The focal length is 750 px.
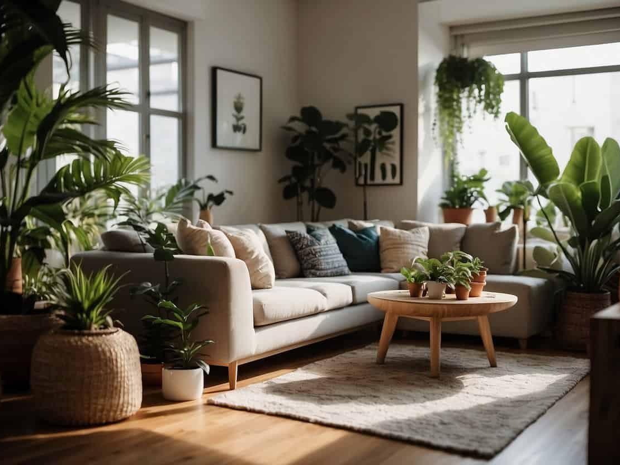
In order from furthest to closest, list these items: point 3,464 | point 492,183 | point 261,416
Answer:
point 492,183, point 261,416, point 3,464

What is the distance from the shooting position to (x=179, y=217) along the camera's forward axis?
18.4ft

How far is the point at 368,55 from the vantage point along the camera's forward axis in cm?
686

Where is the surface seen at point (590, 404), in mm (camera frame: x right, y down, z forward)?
(947, 582, 2508)

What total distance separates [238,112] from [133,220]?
98.8 inches

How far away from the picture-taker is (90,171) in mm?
4190

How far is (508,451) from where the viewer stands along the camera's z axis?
2.92 meters

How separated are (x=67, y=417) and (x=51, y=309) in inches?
34.7

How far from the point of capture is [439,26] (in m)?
6.87

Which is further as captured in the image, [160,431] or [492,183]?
[492,183]

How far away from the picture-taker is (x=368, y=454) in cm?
288

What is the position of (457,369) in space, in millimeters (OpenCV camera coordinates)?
(874, 812, 4407)

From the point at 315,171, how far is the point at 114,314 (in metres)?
2.93

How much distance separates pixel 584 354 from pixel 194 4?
392cm

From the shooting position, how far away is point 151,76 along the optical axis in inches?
227

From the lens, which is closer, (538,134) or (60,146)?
(60,146)

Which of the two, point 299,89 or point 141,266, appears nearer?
point 141,266

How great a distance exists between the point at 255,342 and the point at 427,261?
110 centimetres

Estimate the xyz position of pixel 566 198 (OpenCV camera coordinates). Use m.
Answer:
(1.79, -0.24, 5.18)

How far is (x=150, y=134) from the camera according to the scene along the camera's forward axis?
5745 millimetres

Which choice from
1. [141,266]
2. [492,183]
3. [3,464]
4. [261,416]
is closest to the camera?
[3,464]

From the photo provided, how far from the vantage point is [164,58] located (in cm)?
588

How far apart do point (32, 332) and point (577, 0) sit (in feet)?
16.4
